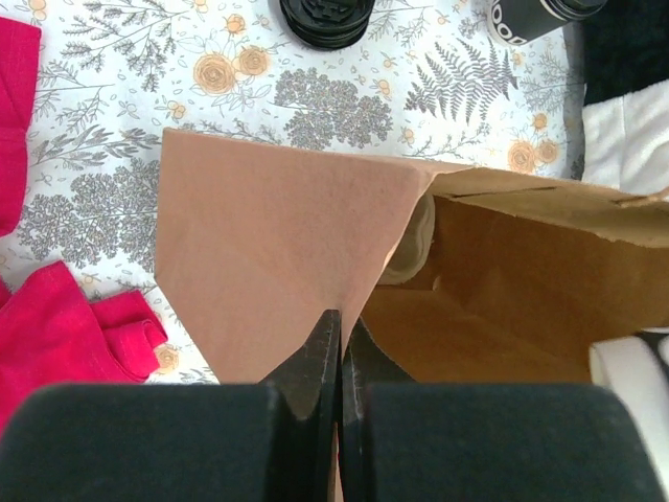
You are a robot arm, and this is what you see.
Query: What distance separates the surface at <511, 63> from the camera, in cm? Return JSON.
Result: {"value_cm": 54.2}
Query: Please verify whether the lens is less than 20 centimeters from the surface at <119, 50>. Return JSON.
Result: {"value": false}
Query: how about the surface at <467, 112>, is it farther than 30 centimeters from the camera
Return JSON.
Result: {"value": true}
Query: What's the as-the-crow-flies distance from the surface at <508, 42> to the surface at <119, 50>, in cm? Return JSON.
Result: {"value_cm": 42.5}
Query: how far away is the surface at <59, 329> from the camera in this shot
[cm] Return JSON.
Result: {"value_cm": 39.2}
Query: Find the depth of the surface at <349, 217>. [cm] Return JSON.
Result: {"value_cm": 13.2}
